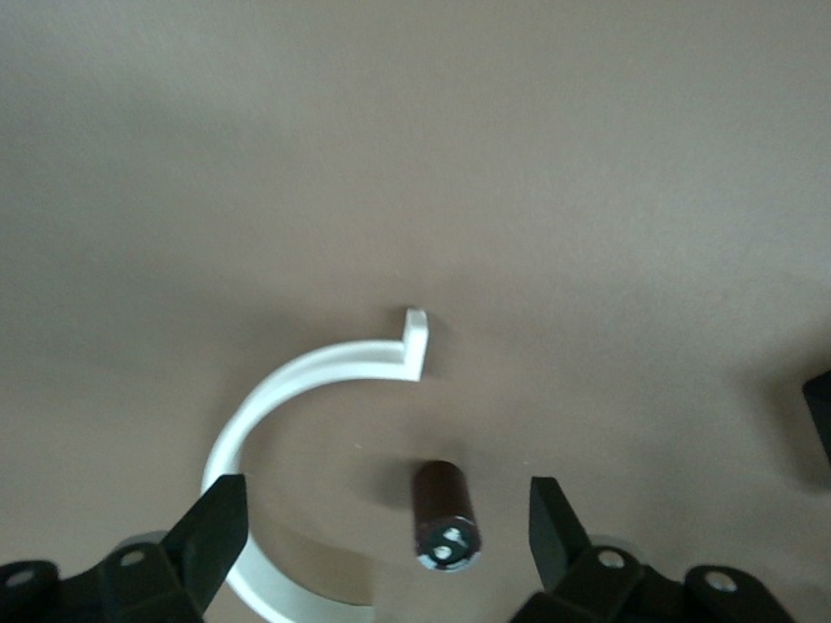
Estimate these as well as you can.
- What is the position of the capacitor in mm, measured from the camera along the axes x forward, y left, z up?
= 217, -11, -86
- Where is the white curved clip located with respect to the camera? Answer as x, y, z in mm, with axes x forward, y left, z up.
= 219, 50, -24
